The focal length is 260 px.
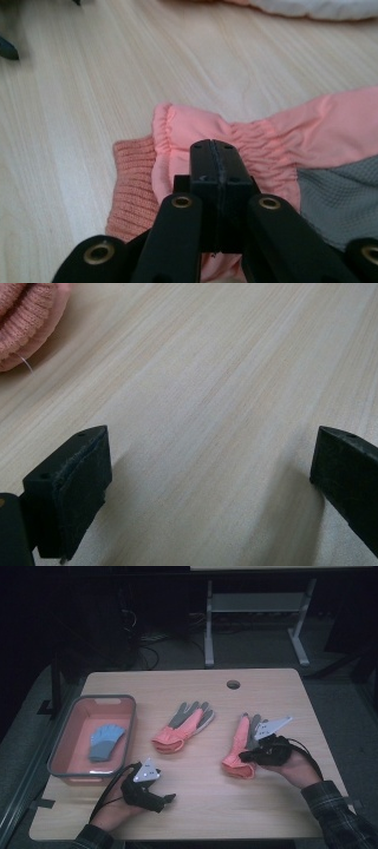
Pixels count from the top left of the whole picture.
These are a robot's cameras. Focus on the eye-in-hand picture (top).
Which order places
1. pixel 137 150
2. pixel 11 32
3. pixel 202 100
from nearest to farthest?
pixel 137 150
pixel 202 100
pixel 11 32

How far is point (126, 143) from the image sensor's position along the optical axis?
0.541 ft

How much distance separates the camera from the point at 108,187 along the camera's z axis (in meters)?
0.159

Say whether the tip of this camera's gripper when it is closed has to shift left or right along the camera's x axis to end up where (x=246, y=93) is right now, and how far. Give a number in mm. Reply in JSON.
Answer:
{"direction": "right", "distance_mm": 33}

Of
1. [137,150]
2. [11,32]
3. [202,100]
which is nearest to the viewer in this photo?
[137,150]

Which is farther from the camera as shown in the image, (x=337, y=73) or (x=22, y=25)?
(x=22, y=25)

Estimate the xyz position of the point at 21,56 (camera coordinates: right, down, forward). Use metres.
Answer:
(-0.148, -0.075, 0.223)

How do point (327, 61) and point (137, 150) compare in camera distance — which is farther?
point (327, 61)

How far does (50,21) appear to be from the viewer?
0.795 feet

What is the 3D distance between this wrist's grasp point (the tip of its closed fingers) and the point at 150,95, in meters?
0.094

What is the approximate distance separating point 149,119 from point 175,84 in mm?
35

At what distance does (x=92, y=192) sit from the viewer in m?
0.158

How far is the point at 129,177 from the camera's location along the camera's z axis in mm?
153

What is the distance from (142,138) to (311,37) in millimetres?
153

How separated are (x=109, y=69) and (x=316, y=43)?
16.2 centimetres

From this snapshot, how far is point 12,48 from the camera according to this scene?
201 millimetres

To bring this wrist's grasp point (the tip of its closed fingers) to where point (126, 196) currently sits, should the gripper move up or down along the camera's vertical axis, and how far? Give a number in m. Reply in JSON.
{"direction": "down", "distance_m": 0.025}

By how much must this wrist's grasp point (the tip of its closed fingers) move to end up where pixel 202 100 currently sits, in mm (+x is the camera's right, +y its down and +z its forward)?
(2, -35, 70)

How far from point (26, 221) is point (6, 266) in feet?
0.082

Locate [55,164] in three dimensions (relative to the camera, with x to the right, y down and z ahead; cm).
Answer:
(-9.0, 1.5, 17.0)

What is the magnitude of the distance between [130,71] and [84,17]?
90 mm

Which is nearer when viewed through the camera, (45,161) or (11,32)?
(45,161)

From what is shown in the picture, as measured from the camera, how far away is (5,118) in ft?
0.631

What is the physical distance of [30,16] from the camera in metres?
0.250

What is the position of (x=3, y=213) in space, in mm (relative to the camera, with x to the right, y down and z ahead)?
(-116, 45, 157)

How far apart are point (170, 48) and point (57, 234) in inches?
6.19

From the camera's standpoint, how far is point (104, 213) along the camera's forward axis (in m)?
0.152
